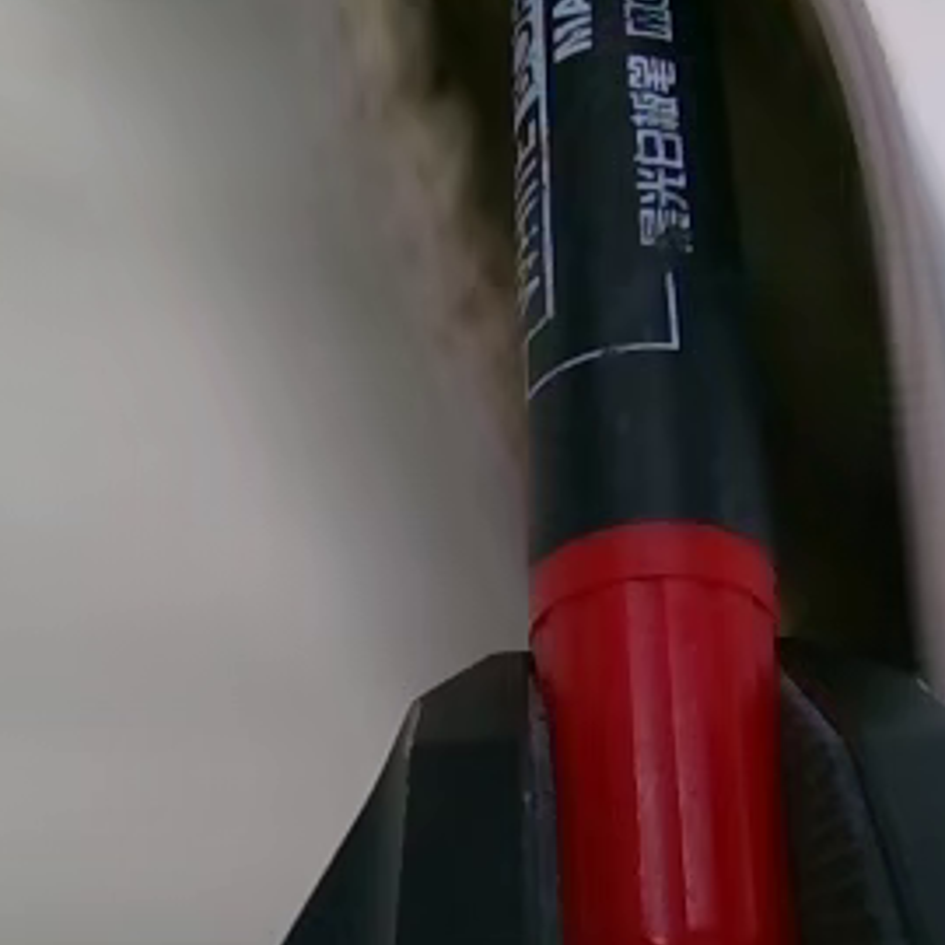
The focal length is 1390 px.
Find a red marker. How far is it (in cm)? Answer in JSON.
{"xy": [617, 309], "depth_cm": 10.3}
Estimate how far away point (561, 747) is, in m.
0.089
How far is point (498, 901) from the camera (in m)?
0.068
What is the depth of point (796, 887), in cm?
8.4
